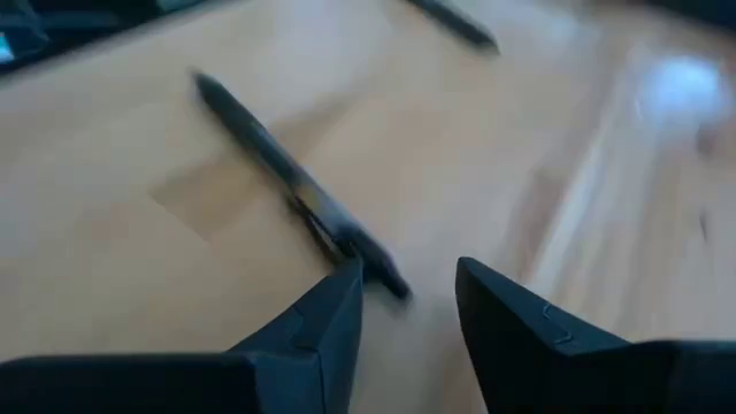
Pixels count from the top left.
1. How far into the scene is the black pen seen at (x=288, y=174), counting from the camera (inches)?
In this image, the depth of the black pen seen at (x=288, y=174) is roughly 5 in.
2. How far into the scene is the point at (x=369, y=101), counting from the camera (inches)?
In this image, the depth of the point at (x=369, y=101) is roughly 7 in.
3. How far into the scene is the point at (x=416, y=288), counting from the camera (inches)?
In this image, the depth of the point at (x=416, y=288) is roughly 5 in.
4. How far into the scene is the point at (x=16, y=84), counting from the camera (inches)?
In this image, the depth of the point at (x=16, y=84) is roughly 6 in.
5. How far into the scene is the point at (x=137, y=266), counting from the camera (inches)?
In this image, the depth of the point at (x=137, y=266) is roughly 4 in.
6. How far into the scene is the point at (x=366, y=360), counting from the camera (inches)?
In this image, the depth of the point at (x=366, y=360) is roughly 4 in.
